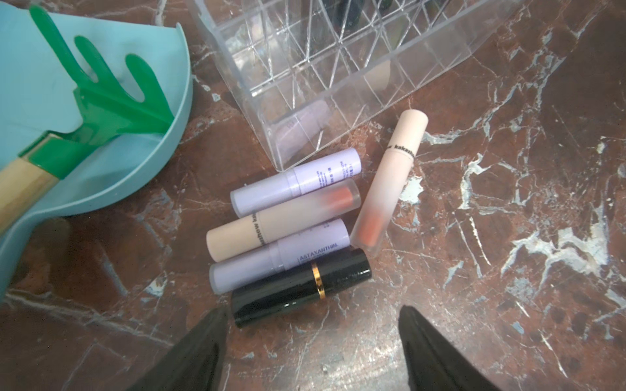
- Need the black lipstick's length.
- It's 7.9 cm long.
